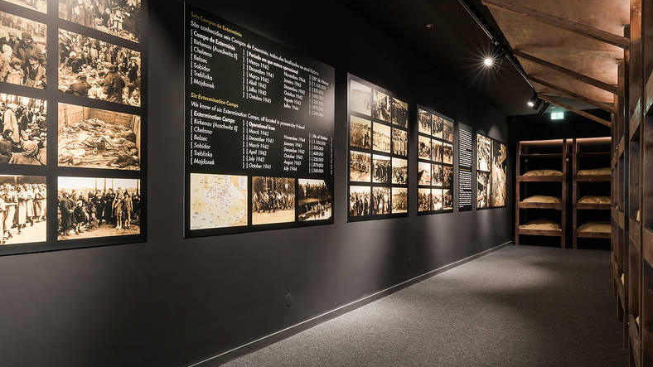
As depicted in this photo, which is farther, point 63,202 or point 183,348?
point 183,348

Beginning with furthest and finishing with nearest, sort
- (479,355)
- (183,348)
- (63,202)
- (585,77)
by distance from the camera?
(585,77)
(479,355)
(183,348)
(63,202)

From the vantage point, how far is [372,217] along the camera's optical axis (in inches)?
207

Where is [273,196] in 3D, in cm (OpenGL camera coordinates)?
(-43, -11, -371)

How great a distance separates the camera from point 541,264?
27.4 feet

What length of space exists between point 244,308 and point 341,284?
1475 millimetres

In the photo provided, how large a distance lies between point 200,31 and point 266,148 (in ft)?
3.33

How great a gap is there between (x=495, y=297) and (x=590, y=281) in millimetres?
2129

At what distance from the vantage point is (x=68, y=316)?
226 centimetres

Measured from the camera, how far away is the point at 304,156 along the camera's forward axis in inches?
161

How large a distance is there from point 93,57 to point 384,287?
13.7ft

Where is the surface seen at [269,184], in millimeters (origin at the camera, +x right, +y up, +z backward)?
(-461, -8, -3667)

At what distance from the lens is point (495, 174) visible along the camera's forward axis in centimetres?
1031

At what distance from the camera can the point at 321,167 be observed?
4332 millimetres

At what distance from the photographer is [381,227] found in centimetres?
549

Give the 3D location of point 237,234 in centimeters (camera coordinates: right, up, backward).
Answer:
(-66, -37, -335)

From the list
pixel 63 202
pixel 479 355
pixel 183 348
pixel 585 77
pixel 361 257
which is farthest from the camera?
pixel 361 257

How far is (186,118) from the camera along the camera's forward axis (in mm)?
2951

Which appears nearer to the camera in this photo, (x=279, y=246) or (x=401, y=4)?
(x=279, y=246)

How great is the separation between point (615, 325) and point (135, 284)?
171 inches

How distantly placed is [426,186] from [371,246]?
6.11 feet

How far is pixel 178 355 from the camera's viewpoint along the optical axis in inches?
113

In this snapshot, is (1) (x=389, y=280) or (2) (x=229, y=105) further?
(1) (x=389, y=280)
